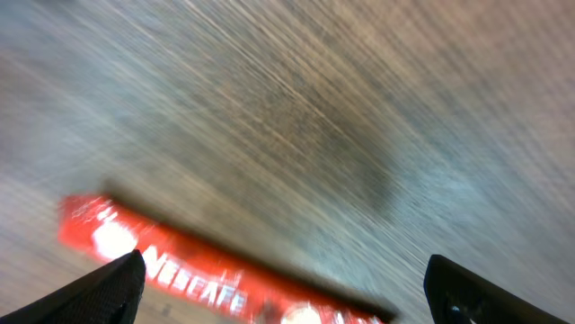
Can you tell how far point (438, 110) is from the camera?

0.099 meters.

What depth would a depth sensor at the camera report for point (347, 91)?

0.097 meters.

Which is farther out, point (171, 182) or point (130, 47)?

Point (171, 182).

So how far away from us is point (265, 179) in this picture?

0.111 meters.

Is point (478, 175) at less than 0.09 meters from the camera?

No.

Find the distance between point (373, 219) and the camera.

0.118 meters.

